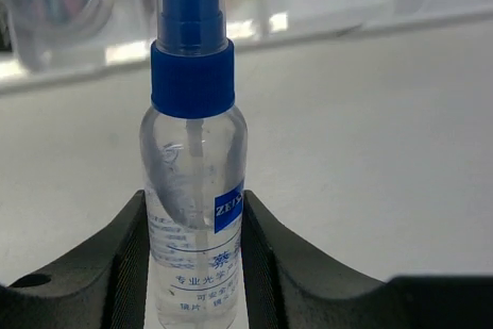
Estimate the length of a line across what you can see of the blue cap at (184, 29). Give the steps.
True size ≈ 1.7 cm
Opposite edges: (159, 30), (224, 29)
Size in the image = sqrt((224 - 159)^2 + (30 - 29)^2) = 65 px
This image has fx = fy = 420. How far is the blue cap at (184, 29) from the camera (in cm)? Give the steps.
Depth = focal length * true size / size in the image = 420 * 1.7 / 65 = 11.0 cm
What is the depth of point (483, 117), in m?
0.319
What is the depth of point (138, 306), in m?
0.110
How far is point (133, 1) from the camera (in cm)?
28.8
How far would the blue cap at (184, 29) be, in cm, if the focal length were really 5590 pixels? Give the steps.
Depth = focal length * true size / size in the image = 5590 * 1.7 / 65 = 146.2 cm
